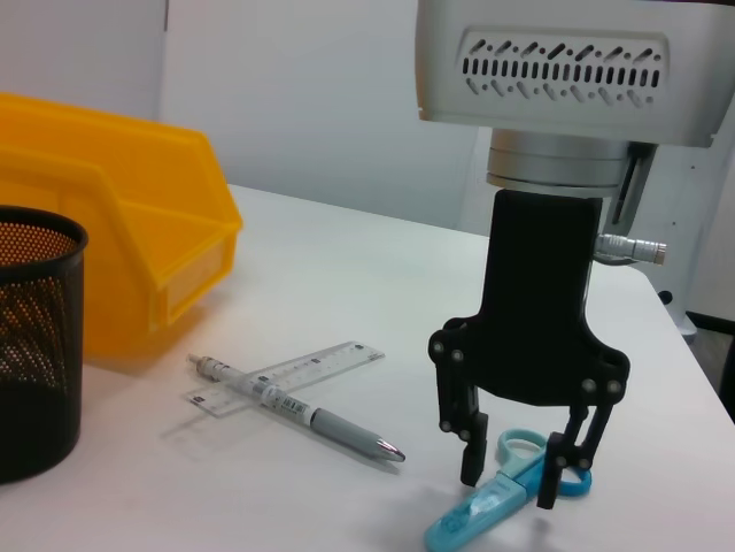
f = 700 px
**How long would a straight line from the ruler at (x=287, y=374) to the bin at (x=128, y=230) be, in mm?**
That's roughly 129 millimetres.

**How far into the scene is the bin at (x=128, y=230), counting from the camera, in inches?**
14.9 inches or so.

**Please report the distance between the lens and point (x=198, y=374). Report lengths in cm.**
Somewhere near 42.5 centimetres.

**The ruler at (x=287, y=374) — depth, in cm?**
Roughly 43.4 centimetres.

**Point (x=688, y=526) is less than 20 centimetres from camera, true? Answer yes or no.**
No.

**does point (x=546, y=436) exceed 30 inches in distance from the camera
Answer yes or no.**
No.

